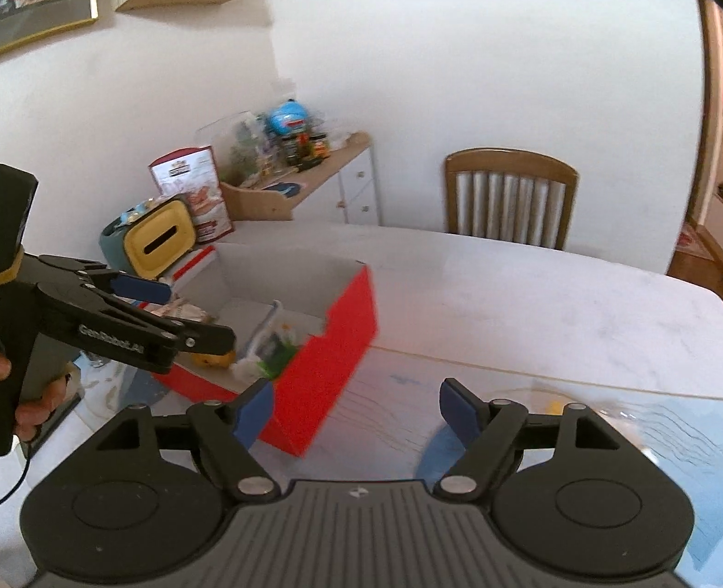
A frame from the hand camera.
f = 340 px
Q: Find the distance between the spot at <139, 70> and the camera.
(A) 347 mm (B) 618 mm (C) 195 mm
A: B
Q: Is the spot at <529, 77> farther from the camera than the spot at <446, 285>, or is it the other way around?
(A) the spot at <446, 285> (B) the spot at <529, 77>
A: B
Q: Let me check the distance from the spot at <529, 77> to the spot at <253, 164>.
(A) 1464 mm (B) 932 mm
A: B
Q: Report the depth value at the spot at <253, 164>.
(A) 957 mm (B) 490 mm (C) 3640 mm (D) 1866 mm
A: A
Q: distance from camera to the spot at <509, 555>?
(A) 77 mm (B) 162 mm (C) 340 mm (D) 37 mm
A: D
